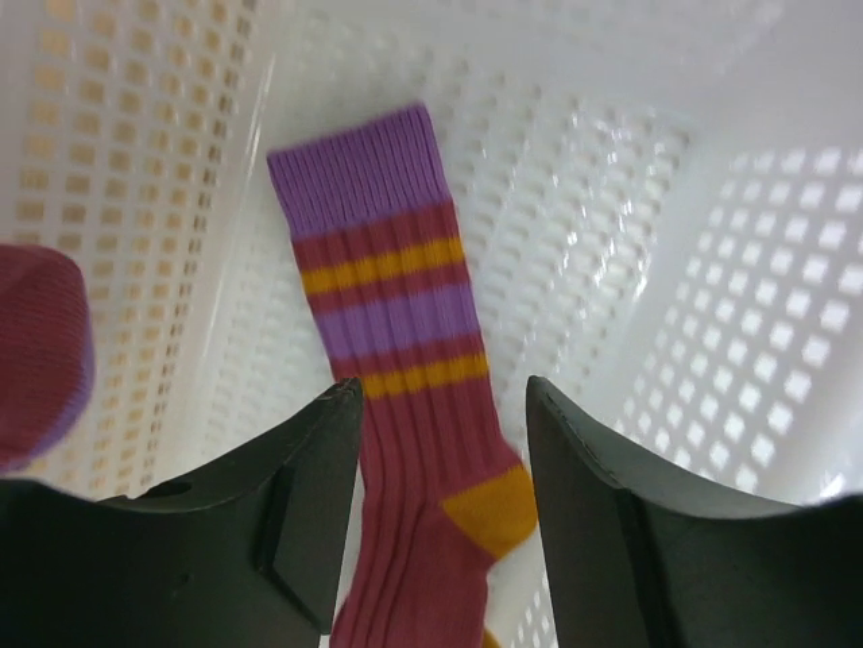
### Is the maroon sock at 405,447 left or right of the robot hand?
Left, no doubt.

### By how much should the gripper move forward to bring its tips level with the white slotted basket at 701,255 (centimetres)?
7 cm along the approach axis.

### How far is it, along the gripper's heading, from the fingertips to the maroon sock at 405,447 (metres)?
Still 0.03 m.

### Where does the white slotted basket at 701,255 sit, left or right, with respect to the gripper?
Right, no doubt.

